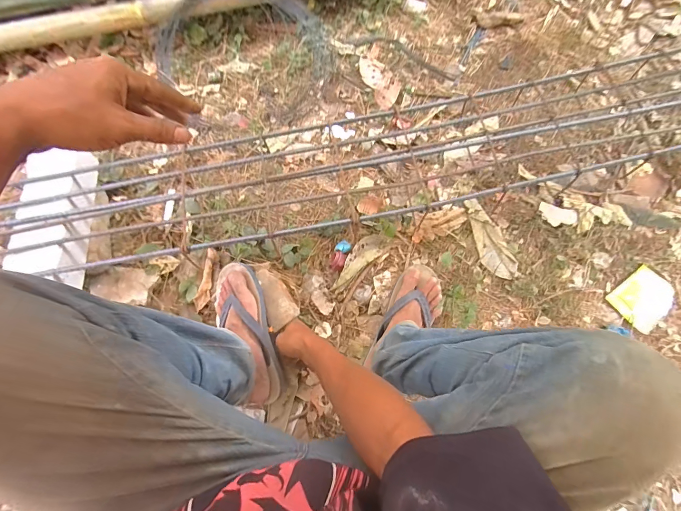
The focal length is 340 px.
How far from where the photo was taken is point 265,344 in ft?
2.10

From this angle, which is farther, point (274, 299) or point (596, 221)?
point (596, 221)

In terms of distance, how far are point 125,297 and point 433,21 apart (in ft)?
3.47

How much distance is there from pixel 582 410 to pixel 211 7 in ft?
3.67

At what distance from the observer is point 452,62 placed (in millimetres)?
933

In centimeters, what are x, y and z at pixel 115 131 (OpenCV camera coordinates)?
(-18.6, -10.2, 28.2)

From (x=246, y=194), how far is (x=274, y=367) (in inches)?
15.80

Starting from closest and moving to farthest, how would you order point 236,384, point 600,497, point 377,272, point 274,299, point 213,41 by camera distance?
point 600,497 < point 236,384 < point 274,299 < point 377,272 < point 213,41

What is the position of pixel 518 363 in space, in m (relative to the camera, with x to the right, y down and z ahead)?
(0.176, 0.107, 0.339)

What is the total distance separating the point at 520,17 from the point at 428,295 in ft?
2.80

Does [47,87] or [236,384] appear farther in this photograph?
[236,384]

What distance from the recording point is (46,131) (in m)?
0.25

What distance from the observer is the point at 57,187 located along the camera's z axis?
67.8 cm

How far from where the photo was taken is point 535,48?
939mm

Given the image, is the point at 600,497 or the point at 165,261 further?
the point at 165,261

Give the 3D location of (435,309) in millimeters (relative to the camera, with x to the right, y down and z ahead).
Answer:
(197, 113, 712)

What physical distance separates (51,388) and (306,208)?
594 millimetres

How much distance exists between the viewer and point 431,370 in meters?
0.50

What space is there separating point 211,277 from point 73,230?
26.6 centimetres

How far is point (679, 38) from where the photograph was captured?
3.089 ft

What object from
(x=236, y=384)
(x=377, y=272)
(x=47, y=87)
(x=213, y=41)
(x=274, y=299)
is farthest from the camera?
(x=213, y=41)

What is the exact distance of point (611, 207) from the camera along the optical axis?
2.686ft

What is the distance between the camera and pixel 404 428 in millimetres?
328
